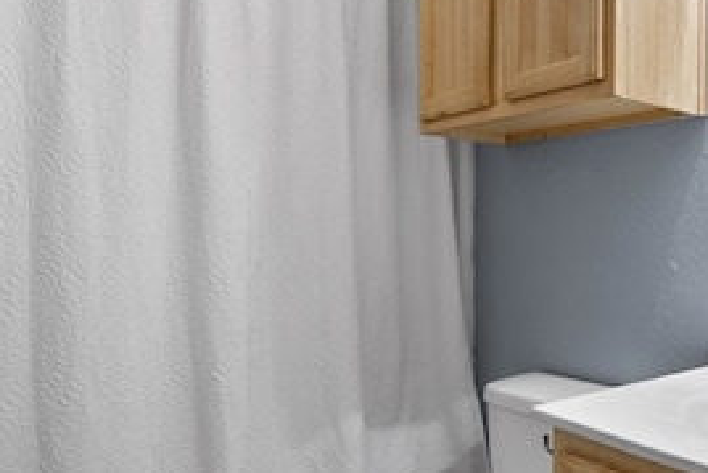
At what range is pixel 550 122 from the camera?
4.88 feet

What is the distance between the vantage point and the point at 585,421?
35.6 inches

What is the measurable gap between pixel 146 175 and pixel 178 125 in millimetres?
141

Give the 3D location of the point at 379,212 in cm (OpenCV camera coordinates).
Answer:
(10, -7, 188)

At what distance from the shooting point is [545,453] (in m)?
1.44

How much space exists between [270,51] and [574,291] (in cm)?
98

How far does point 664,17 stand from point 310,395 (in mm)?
1248

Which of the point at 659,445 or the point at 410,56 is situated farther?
the point at 410,56

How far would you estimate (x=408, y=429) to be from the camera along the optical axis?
6.27ft

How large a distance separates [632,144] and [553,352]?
605 millimetres

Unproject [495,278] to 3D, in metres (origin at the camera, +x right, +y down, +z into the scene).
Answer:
(0.44, 0.13, 1.92)

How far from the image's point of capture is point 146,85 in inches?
63.7

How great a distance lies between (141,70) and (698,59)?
1216 millimetres

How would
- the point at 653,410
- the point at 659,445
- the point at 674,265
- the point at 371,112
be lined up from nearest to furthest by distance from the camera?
the point at 659,445
the point at 653,410
the point at 674,265
the point at 371,112

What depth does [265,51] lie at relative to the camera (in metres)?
1.73

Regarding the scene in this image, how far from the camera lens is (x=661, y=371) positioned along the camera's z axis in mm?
1343

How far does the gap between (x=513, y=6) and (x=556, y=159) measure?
0.48m

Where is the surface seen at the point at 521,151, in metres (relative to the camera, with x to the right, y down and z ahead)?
(0.49, -0.24, 1.77)

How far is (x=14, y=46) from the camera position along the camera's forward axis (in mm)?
1518

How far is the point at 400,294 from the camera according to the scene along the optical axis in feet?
6.32

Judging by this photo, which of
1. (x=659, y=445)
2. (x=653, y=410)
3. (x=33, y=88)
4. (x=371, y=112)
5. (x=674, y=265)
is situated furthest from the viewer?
(x=371, y=112)

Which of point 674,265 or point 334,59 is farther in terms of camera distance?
point 334,59

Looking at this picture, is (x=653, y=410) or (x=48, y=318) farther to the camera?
(x=48, y=318)
